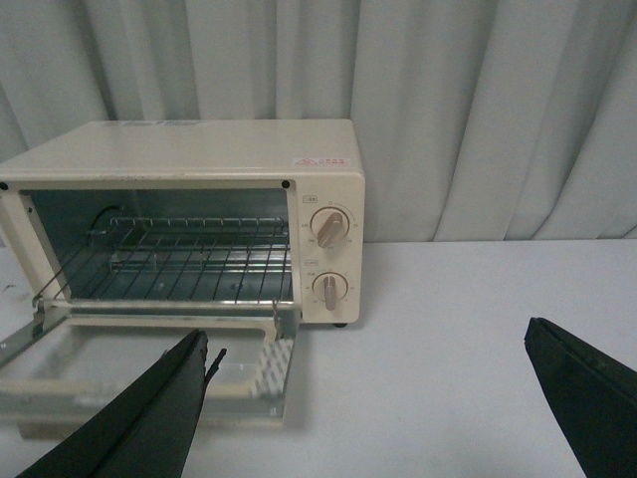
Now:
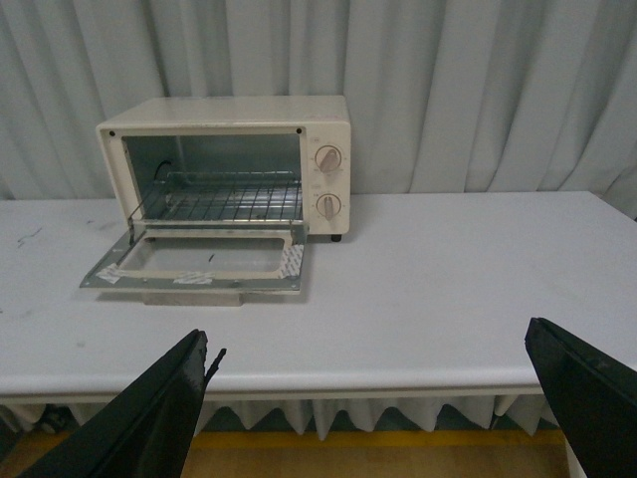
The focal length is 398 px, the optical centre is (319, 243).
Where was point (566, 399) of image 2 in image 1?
on the gripper
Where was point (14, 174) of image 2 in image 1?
hidden
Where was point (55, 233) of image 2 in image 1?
hidden
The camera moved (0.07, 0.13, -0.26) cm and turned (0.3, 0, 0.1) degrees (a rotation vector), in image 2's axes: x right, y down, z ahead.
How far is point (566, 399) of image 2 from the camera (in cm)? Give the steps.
In image 1: it moves with the camera, so can't triangulate
Depth by eye ≈ 8.7 cm
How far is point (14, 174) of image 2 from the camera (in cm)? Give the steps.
In image 1: hidden, so can't triangulate
Depth by eye ≈ 77.4 cm
